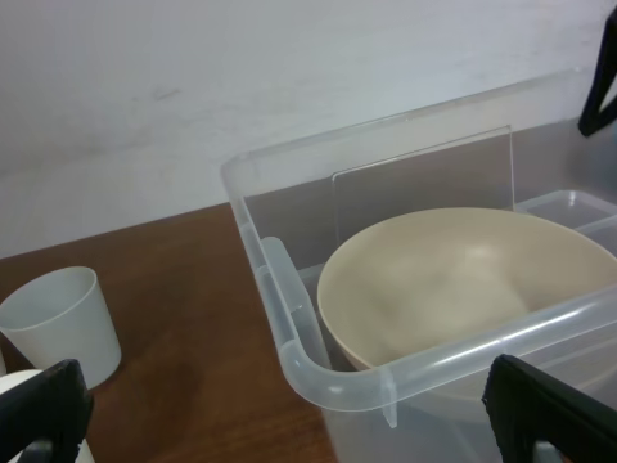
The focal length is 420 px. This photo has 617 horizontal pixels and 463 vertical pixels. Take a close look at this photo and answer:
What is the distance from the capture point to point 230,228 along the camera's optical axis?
538 millimetres

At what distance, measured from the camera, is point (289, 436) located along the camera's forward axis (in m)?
0.271

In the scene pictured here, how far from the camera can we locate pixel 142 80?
1.697ft

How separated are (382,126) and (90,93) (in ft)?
1.228

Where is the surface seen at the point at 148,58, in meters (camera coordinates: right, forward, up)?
(-0.199, 0.508, 0.214)

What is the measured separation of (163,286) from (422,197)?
28.8cm

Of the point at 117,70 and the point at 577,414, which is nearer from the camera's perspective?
the point at 577,414

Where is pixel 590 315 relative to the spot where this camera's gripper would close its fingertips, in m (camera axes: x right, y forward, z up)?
(0.110, 0.063, 0.003)

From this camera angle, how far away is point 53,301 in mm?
341

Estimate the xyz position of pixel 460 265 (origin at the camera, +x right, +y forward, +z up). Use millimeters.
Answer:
(125, 348, -28)

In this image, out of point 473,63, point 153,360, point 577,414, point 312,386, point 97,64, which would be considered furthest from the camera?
point 473,63

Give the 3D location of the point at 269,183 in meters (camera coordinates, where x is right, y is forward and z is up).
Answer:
(-0.035, 0.367, 0.042)

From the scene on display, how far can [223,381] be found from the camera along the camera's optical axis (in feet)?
1.053

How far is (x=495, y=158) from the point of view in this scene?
1.376 feet

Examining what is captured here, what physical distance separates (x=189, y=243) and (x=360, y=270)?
26.4 centimetres

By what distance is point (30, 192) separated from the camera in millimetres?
546

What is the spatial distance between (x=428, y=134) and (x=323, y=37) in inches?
9.59

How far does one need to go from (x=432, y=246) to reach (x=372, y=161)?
0.093 metres

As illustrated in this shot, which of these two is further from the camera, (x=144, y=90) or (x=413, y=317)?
(x=144, y=90)

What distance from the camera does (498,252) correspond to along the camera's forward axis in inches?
13.28

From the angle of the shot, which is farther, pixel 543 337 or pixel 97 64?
pixel 97 64

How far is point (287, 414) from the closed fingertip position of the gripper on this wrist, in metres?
0.212

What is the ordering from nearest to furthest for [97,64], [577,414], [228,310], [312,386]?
[577,414], [312,386], [228,310], [97,64]

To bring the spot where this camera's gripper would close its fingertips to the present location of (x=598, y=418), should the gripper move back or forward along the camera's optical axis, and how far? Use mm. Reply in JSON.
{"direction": "back", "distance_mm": 29}

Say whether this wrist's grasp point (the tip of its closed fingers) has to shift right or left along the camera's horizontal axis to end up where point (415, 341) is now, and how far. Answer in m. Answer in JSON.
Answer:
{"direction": "right", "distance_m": 0.081}

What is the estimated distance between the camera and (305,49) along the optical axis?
0.545 m

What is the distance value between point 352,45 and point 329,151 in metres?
0.261
